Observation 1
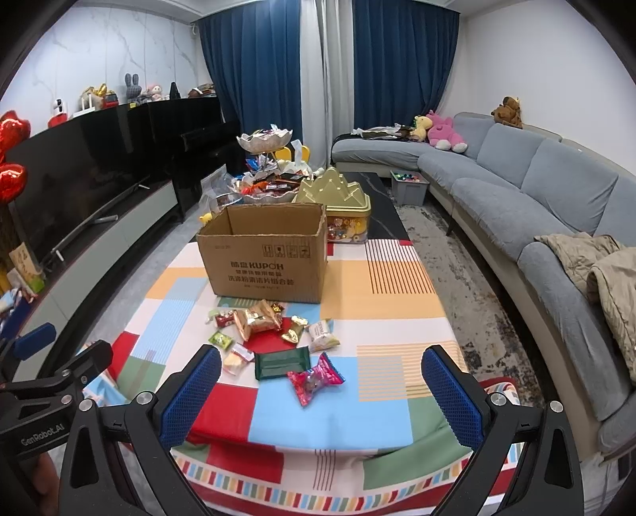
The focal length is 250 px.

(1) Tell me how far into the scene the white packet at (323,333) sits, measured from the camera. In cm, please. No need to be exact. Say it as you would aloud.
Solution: Thirty-eight centimetres
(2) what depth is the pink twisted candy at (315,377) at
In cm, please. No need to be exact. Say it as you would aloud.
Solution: Thirty-two centimetres
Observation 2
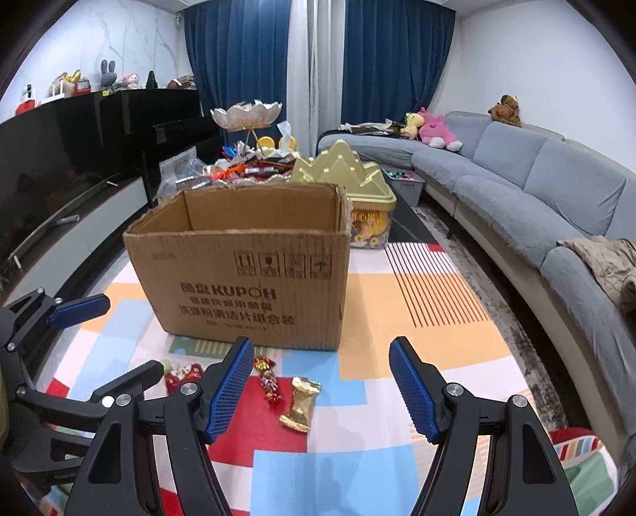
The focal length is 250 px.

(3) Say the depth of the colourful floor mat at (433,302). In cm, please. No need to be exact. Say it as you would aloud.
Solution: Thirty-four centimetres
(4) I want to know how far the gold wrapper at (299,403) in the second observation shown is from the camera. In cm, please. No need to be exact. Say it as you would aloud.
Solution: Twenty-one centimetres
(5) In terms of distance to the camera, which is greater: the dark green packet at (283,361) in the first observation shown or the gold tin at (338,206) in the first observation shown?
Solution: The gold tin
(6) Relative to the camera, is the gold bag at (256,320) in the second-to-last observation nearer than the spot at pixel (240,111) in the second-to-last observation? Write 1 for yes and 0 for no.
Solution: 1
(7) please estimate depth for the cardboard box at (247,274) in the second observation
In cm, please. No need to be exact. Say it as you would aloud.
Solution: Twenty-one centimetres
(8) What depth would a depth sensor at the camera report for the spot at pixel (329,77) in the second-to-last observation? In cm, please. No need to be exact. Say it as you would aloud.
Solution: Two hundred four centimetres
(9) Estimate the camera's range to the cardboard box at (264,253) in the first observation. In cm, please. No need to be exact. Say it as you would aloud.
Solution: Forty-one centimetres
